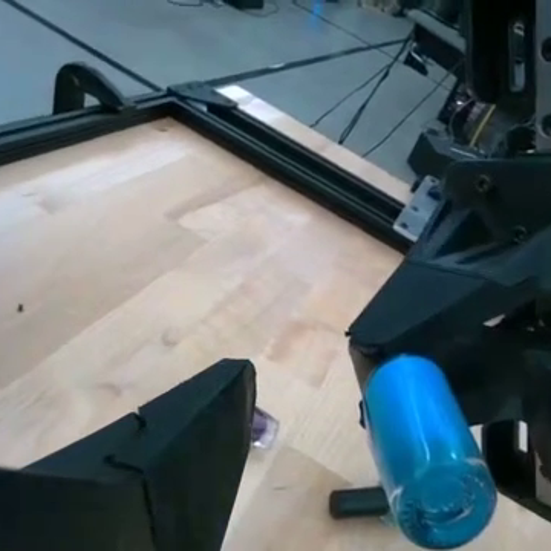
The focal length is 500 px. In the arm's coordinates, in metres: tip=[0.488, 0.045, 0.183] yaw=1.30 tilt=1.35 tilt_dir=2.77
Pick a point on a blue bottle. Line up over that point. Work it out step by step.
Blue bottle: at (427, 450)
Where the gripper would land: (388, 366)
Gap right in the image ~ 0.000 m
Gap up in the image ~ -0.029 m
Image right, in the arm's axes = (cos(yaw), sin(yaw)) = (cos(1.30), sin(1.30)) = (0.267, 0.964)
Image up, in the arm's axes = (-sin(yaw), cos(yaw)) = (-0.964, 0.267)
Move = gap right * image right + gap up * image up = 0.000 * (0.267, 0.964) + (-0.029) * (-0.964, 0.267) = (0.028, -0.008) m
Goal = tip + move = (0.488, 0.045) + (0.028, -0.008) = (0.516, 0.037) m
Length of the move = sqrt(0.028**2 + (-0.008)**2) = 0.029 m
Lined up before the move (within 0.02 m)? 0.029 >= 0.02, so no
